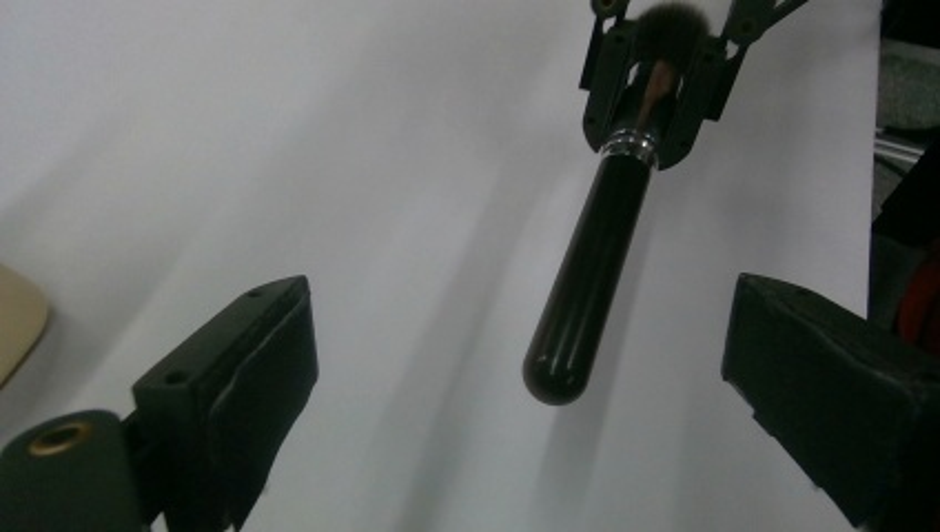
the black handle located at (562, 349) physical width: 14 millimetres
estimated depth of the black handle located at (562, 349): 113 millimetres
